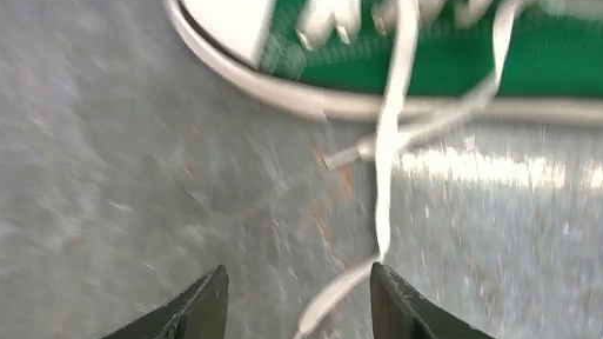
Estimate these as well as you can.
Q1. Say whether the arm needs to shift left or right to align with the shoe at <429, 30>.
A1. right

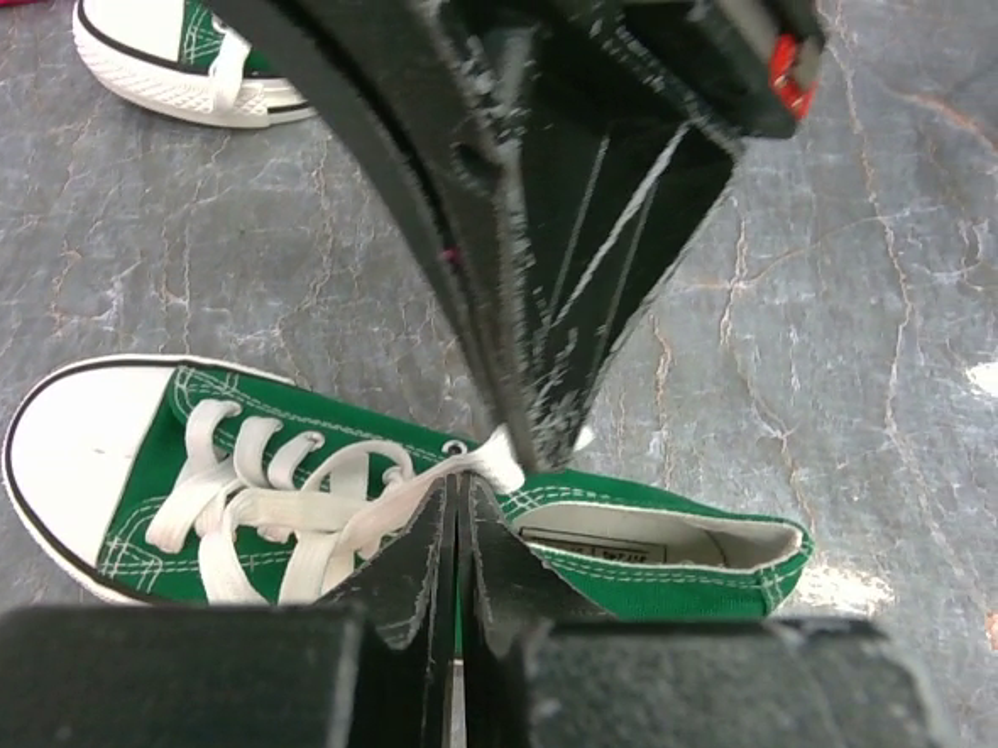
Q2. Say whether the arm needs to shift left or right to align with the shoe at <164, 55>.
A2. left

